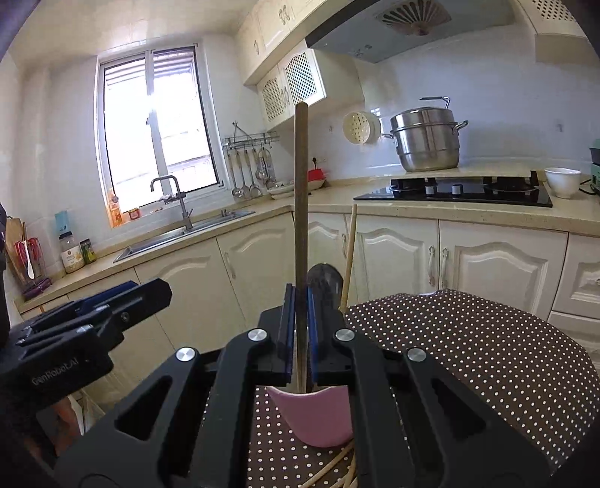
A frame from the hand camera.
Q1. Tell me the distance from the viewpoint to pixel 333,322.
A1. 0.092 m

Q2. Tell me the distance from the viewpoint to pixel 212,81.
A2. 1.339 m

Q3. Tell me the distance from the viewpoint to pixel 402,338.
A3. 0.277 m

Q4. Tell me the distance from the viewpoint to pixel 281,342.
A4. 0.080 m

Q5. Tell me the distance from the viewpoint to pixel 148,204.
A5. 1.249 m

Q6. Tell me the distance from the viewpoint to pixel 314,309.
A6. 0.099 m

